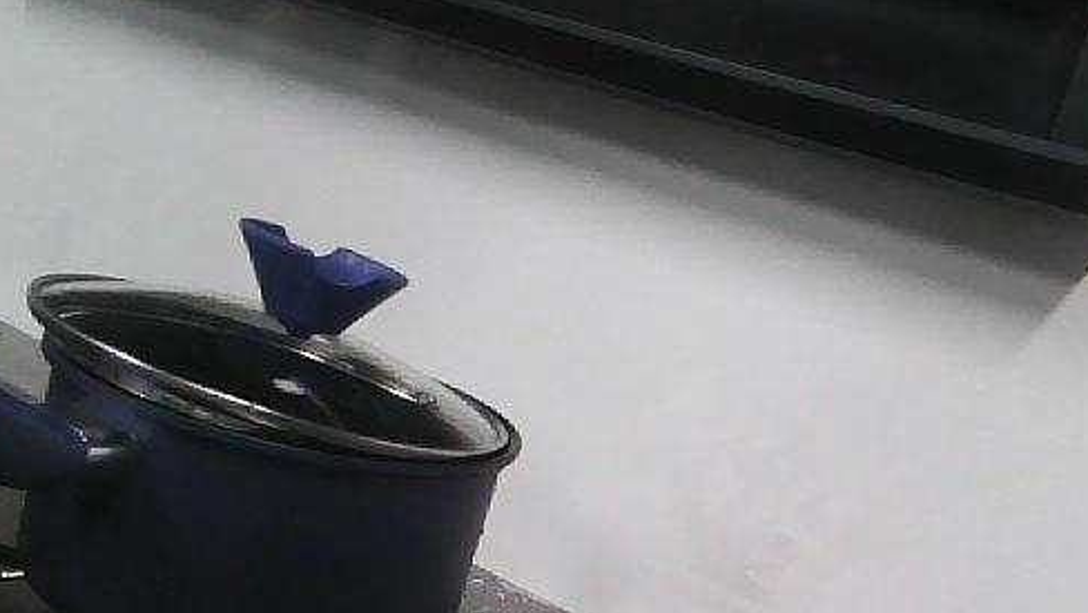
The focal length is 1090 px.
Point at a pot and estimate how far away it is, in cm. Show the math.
Location: (257, 495)
Endpoints: (52, 380), (478, 537)
Size in pixels = √((478 − 52)² + (537 − 380)²) = 454 px
Actual size ≈ 14.6 cm
Distance from the camera = focal length × actual size / size in pixels = 1090 × 14.6 / 454 = 35.1 cm
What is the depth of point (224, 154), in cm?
75.9
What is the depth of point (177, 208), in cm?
77.9
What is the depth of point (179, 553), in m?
0.33
